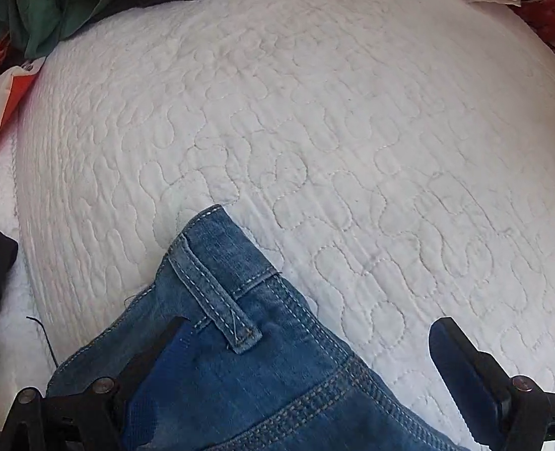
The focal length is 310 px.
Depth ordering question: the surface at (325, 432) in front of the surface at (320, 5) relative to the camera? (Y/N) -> Y.
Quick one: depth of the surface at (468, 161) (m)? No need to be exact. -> Roughly 0.17 m.
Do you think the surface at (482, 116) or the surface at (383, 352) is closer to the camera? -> The surface at (383, 352).
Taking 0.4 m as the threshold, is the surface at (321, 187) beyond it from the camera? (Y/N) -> N.
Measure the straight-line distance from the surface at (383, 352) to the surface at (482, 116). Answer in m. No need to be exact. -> Roughly 0.18 m.
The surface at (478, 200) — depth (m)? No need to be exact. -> Roughly 0.16 m.
